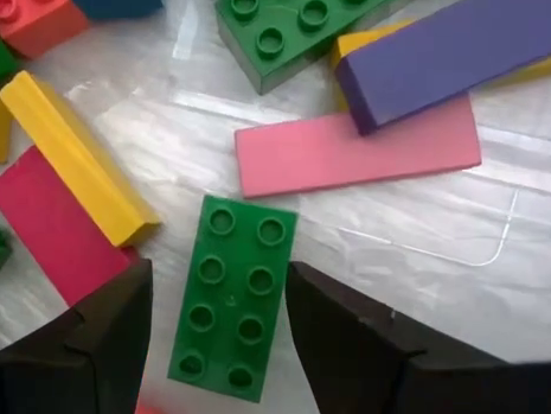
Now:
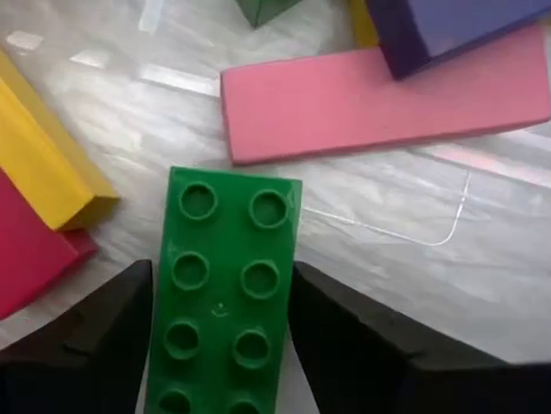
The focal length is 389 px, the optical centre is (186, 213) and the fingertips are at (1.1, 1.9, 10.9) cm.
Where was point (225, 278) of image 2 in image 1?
[236, 277]
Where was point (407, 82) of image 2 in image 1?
[369, 138]
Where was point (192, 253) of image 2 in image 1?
[214, 257]
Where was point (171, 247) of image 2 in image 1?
[199, 251]
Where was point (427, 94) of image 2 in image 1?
[385, 146]
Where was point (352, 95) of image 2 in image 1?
[330, 147]
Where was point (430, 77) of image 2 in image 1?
[386, 135]
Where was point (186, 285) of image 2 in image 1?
[208, 279]
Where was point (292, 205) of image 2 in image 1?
[288, 230]
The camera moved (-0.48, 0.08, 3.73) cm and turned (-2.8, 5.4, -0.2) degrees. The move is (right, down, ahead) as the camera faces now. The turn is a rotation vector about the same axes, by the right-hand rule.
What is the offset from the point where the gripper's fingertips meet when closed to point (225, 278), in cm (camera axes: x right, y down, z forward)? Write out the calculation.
In image 1: (236, 277)
Lens distortion: small
Without the rotation = (236, 277) rotated by (2.8, -5.4, 0.2) degrees = (199, 257)
Disparity in x = 199 - 225 = -26 px
Pixels from centre = 199 - 186 = 13 px
Depth = (focal length * move right - pixels from centre * move ahead) / disparity = (389 * (-0.48) - 13 * 3.73) / (-26) = (-186.72 - 48.49) / (-26) = -235.21 / (-26) = 9.0 cm
Right of the camera = (x - centre x) * depth / focal length = (225 - 186) * 9.0 / 389 = 0.9 cm
Down from the camera = (y - centre y) * depth / focal length = (278 - 213) * 9.0 / 389 = 1.5 cm
Offset = (right, down, depth) - fingertips = (0.9, 1.5, 9.0) - (1.1, 1.9, 10.9) = (-0.2, -0.4, -1.9) cm
Would the fingertips close on that exact spot? yes
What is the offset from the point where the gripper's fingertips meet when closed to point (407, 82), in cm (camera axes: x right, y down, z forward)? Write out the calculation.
In image 1: (369, 138)
Lens distortion: small
Without the rotation = (369, 138) rotated by (2.8, -5.4, 0.2) degrees = (328, 122)
Disparity in x = 328 - 407 = -79 px
Pixels from centre = 328 - 186 = 142 px
Depth = (focal length * move right - pixels from centre * move ahead) / disparity = (389 * (-0.48) - 142 * 3.73) / (-79) = (-186.72 - 529.66) / (-79) = -716.38 / (-79) = 9.1 cm
Right of the camera = (x - centre x) * depth / focal length = (407 - 186) * 9.1 / 389 = 5.2 cm
Down from the camera = (y - centre y) * depth / focal length = (82 - 213) * 9.1 / 389 = -3.1 cm
Offset = (right, down, depth) - fingertips = (5.2, -3.1, 9.1) - (1.1, 1.9, 10.9) = (4.1, -5.0, -1.8) cm
Would the fingertips close on that exact spot? no
